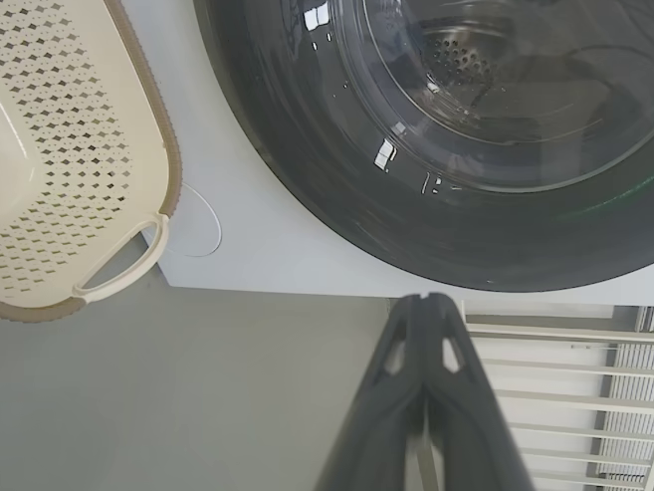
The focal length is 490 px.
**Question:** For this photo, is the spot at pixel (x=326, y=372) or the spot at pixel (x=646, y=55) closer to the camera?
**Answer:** The spot at pixel (x=646, y=55).

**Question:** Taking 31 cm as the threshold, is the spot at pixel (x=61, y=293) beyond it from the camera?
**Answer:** Yes.

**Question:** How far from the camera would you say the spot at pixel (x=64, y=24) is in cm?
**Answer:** 42.7 cm.

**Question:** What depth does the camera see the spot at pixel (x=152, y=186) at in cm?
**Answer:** 49.0 cm.

